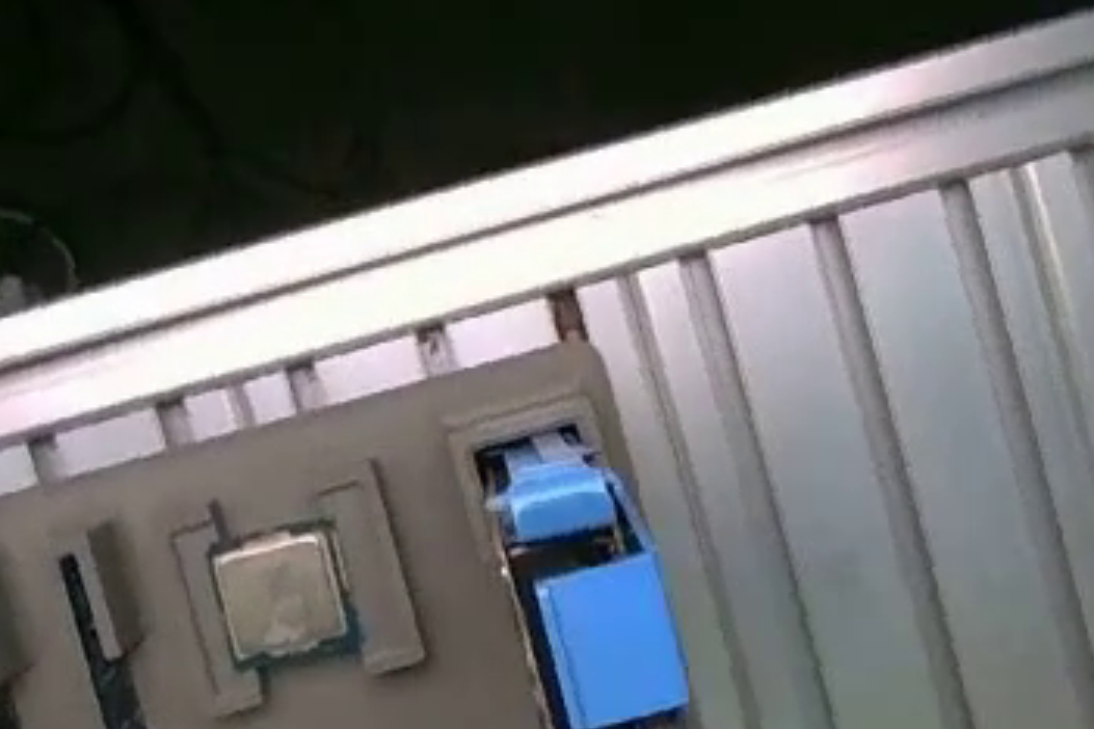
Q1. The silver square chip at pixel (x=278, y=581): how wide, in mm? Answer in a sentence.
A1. Measured across, the silver square chip at pixel (x=278, y=581) comes to 33 mm.

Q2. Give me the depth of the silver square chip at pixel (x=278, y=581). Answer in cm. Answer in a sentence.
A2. The camera is separated from the silver square chip at pixel (x=278, y=581) by 34.4 cm.

